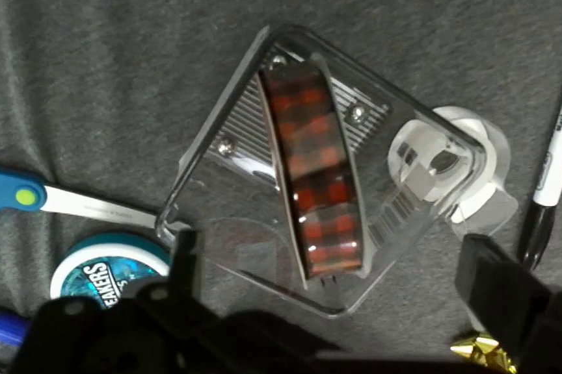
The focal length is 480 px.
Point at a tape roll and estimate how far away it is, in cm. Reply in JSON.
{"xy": [315, 167], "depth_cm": 16.4}
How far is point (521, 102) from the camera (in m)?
0.263
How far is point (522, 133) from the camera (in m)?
0.272
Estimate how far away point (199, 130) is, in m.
0.255
